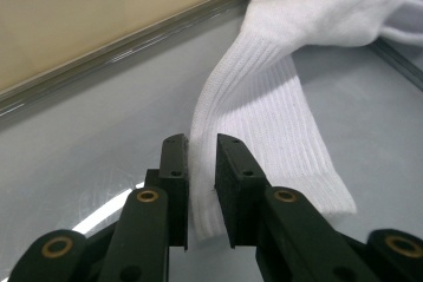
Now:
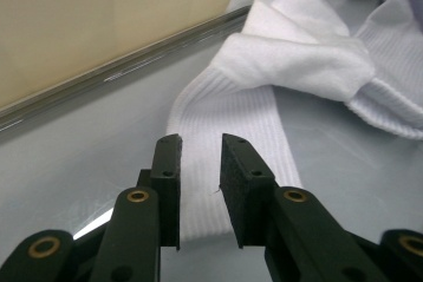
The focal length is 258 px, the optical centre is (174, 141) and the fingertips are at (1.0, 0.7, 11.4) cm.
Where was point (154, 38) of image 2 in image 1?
[165, 13]
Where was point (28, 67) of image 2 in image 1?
[30, 45]
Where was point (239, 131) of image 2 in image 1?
[262, 113]
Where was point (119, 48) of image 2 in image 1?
[128, 25]
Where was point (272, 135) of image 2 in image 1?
[298, 115]
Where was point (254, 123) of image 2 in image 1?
[279, 102]
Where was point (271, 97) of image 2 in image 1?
[293, 68]
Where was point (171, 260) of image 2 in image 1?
[180, 259]
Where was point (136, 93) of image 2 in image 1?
[148, 73]
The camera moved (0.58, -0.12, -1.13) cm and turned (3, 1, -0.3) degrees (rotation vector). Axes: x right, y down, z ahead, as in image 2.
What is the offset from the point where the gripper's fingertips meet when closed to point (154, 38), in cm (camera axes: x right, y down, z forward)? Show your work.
Same point in image 1: (165, 13)
Lens distortion: small
Without the rotation = (165, 13) rotated by (-3, -1, 0.3) degrees = (161, 29)
Shift in y = 29 - 38 = -9 px, too small to triangulate
Depth ~ 17.3 cm
Right of the camera = (x - centre x) * depth / focal length = (154 - 174) * 17.3 / 258 = -1.3 cm
Down from the camera = (y - centre y) * depth / focal length = (38 - 141) * 17.3 / 258 = -6.9 cm
Offset = (right, down, depth) - fingertips = (-1.3, -6.9, 17.3) - (1.0, 0.7, 11.4) = (-2.3, -7.6, 5.9) cm
Between the fingers? no
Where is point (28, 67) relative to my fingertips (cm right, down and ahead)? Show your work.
Same point in image 1: (30, 45)
Lens distortion: small
Without the rotation = (30, 45) rotated by (-3, -1, 0.3) degrees = (27, 58)
Shift in y = 58 - 67 = -9 px, too small to triangulate
Depth ~ 13.3 cm
Right of the camera = (x - centre x) * depth / focal length = (28 - 174) * 13.3 / 258 = -7.5 cm
Down from the camera = (y - centre y) * depth / focal length = (67 - 141) * 13.3 / 258 = -3.8 cm
Offset = (right, down, depth) - fingertips = (-7.5, -3.8, 13.3) - (1.0, 0.7, 11.4) = (-8.5, -4.5, 1.9) cm
Between the fingers? no
